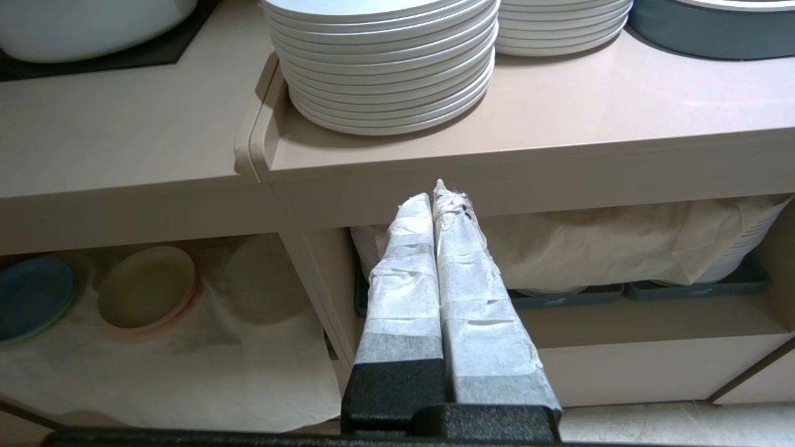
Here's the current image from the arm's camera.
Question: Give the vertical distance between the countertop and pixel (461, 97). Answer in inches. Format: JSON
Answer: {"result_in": 1.1}

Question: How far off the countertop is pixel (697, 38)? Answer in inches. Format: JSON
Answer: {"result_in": 0.9}

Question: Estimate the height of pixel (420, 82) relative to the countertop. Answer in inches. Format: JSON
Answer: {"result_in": 2.4}

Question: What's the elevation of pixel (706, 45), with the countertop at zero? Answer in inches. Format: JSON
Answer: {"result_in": 0.7}

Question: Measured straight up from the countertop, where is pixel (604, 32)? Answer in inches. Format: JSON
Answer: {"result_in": 0.8}

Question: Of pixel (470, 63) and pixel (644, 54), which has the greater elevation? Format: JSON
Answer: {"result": "pixel (470, 63)"}

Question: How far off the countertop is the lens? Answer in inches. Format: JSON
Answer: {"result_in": 9.9}

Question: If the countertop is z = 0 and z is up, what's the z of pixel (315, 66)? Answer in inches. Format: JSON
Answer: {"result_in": 3.1}

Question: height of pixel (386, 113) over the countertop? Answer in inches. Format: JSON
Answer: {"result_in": 1.3}

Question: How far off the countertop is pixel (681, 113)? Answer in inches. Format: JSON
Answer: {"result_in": 0.0}

